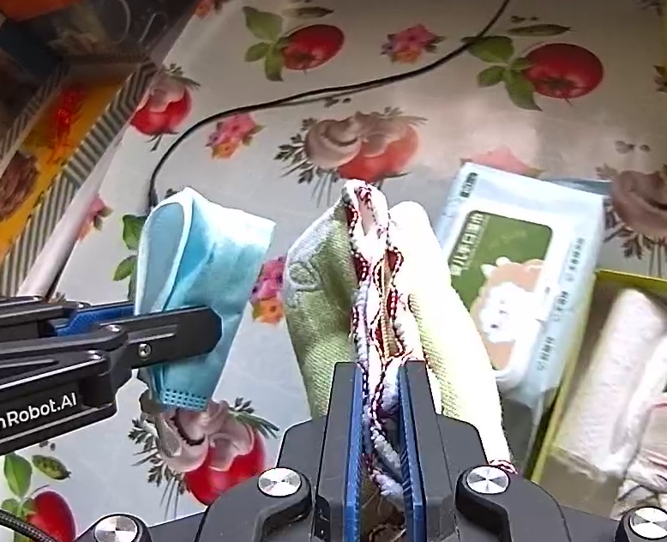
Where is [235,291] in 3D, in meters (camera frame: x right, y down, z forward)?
(-0.039, 0.008, 0.208)

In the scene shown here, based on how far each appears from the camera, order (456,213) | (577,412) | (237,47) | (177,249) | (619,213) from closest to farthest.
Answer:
(177,249), (577,412), (456,213), (619,213), (237,47)

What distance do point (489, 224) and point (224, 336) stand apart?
145 mm

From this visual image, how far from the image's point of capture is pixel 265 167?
437 millimetres

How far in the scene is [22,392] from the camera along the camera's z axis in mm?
120

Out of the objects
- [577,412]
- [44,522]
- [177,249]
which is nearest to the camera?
[177,249]

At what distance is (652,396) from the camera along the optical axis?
9.05 inches

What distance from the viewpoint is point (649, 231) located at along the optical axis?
291 millimetres

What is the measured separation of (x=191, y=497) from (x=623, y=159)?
37.5 centimetres

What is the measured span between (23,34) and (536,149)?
0.697m

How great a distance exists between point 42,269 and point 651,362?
1.830 feet

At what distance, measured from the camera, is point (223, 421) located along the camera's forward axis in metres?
0.345

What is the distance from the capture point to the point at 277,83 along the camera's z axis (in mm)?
487

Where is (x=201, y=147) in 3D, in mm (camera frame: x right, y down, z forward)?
(-126, -116, 481)

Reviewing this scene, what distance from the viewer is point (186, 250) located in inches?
7.62

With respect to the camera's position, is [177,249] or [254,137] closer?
[177,249]

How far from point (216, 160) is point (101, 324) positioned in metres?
0.318

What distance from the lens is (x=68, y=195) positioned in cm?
53.5

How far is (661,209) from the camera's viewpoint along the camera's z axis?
0.963 feet

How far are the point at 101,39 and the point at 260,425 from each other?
0.543 m

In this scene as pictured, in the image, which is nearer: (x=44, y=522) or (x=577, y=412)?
(x=577, y=412)

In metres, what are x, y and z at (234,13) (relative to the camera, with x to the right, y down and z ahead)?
(-0.110, -0.272, 0.510)
